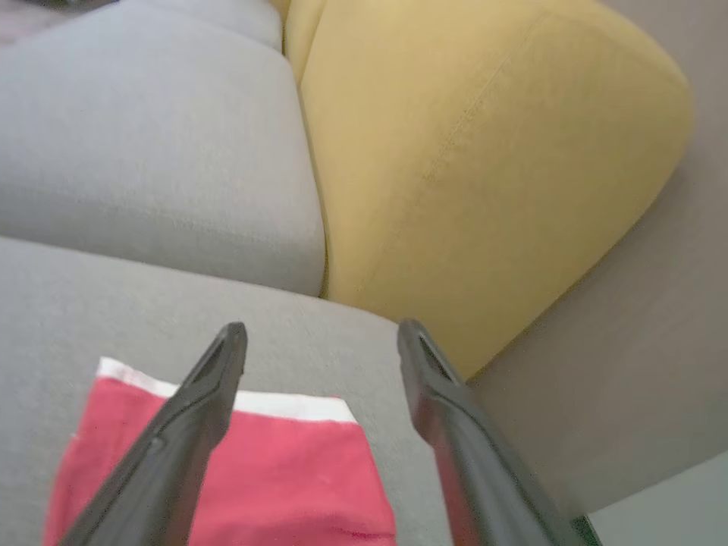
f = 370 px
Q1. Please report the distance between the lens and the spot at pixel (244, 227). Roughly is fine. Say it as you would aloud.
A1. four hundred sixty-six millimetres

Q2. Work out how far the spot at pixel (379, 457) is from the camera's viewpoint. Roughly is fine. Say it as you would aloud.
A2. two hundred sixty-three millimetres

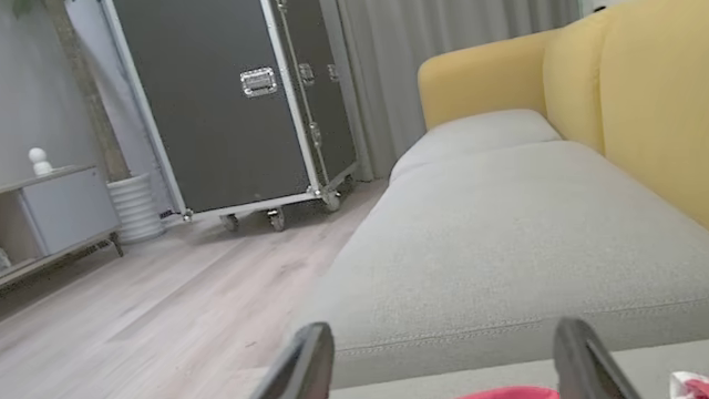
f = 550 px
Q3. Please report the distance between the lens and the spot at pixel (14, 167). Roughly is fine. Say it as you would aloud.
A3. two thousand nine hundred thirty-three millimetres

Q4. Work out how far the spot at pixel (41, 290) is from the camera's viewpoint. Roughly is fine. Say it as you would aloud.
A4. two thousand six hundred eighty-four millimetres

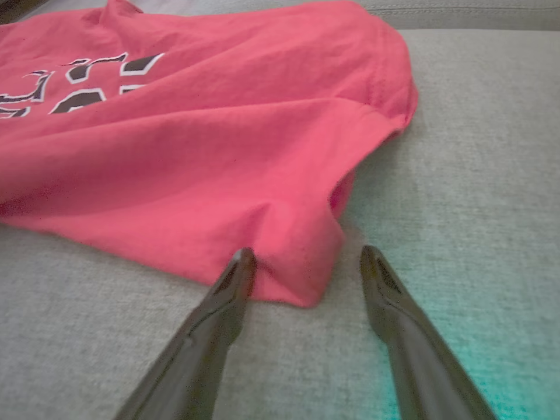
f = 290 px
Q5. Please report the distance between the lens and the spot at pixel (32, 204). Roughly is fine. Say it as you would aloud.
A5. one hundred thirty-two millimetres

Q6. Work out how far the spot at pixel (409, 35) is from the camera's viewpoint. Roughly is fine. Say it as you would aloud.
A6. two hundred nineteen millimetres

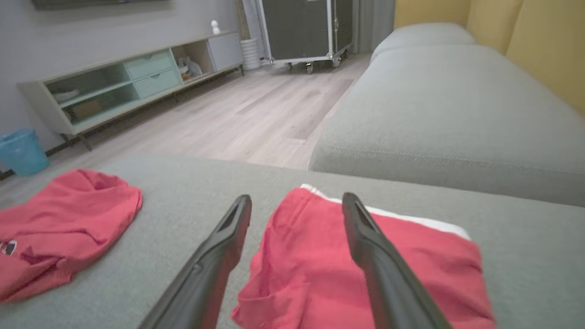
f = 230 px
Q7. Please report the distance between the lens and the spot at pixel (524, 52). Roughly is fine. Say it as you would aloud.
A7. eight hundred fifty-six millimetres

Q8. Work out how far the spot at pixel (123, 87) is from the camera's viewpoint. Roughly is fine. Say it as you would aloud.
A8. one thousand eight hundred thirty-seven millimetres

